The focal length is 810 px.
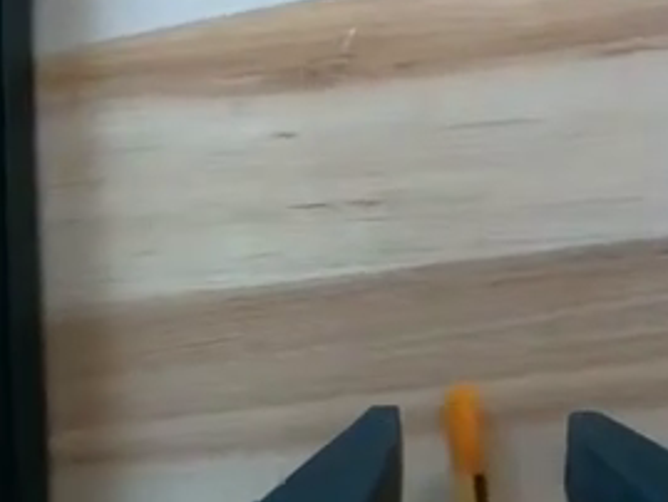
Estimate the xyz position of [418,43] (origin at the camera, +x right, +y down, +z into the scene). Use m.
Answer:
(0.011, -0.027, 0.106)

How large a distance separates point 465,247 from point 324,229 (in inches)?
0.77

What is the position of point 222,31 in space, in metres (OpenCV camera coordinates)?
(-0.015, -0.031, 0.117)

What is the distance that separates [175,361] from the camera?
11.5 cm

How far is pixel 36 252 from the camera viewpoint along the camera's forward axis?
0.124 metres

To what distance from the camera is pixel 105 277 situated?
0.395ft

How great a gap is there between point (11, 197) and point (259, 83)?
0.041 meters

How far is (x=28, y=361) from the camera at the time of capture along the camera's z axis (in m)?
0.120

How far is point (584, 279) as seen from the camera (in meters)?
0.095

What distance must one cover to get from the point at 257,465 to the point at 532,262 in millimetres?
46

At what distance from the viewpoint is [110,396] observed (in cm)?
11.8

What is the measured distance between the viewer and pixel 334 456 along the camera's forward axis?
0.292 feet

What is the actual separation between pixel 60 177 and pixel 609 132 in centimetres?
7.9

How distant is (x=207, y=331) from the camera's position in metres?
0.113

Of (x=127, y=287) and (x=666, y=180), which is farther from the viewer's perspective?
(x=127, y=287)

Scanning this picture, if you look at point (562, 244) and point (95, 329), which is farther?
point (95, 329)

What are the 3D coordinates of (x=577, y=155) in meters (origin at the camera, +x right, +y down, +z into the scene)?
(0.030, -0.012, 0.097)

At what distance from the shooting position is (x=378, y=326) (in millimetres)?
104

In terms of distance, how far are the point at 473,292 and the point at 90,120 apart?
0.063m

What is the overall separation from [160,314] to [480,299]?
0.151ft
